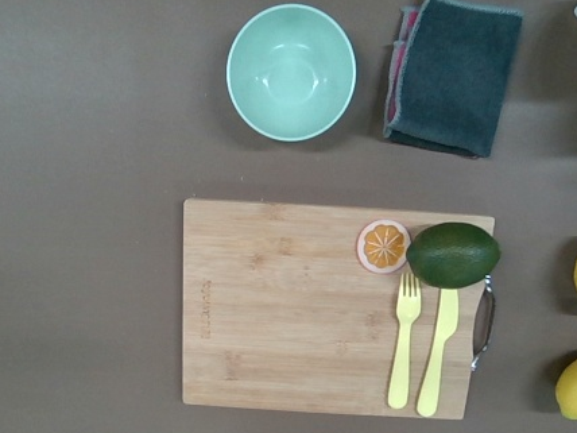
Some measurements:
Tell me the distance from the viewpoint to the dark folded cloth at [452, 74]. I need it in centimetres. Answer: about 50.9 centimetres
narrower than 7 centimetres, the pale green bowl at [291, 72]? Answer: no
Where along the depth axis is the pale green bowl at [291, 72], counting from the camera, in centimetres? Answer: about 51.5 centimetres
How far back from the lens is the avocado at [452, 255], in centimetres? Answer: about 49.7 centimetres
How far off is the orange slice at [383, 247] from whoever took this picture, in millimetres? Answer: about 551 millimetres
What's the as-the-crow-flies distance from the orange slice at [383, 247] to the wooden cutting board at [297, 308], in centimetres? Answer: about 11.4 centimetres
